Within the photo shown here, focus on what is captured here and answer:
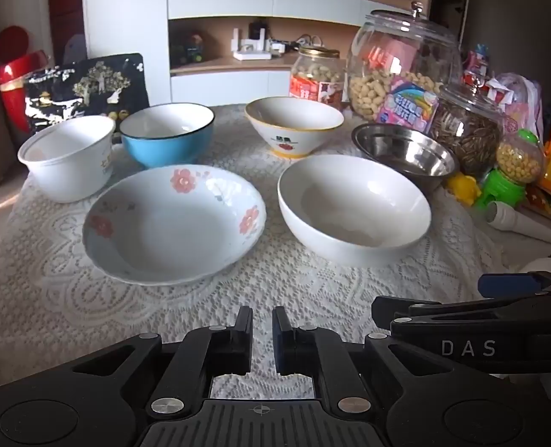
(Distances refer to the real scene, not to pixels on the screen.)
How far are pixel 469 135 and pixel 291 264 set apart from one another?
0.38 m

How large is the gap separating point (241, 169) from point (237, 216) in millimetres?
129

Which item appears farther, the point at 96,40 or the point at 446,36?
the point at 96,40

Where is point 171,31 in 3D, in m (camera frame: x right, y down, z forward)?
(-0.601, -1.147, 1.561)

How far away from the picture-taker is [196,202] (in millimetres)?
370

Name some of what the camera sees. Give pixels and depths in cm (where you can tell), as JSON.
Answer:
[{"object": "flowered shallow plate", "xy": [174, 224], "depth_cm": 34.3}, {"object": "blue bowl", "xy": [168, 133]}, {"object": "steel bowl", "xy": [404, 153], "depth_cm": 49.9}, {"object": "black patterned box", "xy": [89, 84], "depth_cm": 42.5}, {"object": "white cup-shaped bowl", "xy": [66, 156], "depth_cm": 31.0}, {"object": "plain white bowl", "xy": [352, 208], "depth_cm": 39.2}]

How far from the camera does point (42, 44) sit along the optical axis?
108.3 cm

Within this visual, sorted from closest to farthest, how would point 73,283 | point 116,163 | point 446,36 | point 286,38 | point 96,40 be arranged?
point 73,283 < point 116,163 < point 446,36 < point 96,40 < point 286,38

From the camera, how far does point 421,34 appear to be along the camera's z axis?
52.1cm

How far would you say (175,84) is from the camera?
160.8 cm

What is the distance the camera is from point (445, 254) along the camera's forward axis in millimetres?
343

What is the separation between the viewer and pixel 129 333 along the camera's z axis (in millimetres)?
234

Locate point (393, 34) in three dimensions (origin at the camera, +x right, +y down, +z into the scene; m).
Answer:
(0.250, -0.396, 0.546)

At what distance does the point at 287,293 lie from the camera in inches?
11.47

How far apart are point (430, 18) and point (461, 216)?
238.0cm

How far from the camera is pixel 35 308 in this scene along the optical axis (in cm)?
23.7

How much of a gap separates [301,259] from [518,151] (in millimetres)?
383

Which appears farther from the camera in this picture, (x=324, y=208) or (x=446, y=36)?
(x=446, y=36)
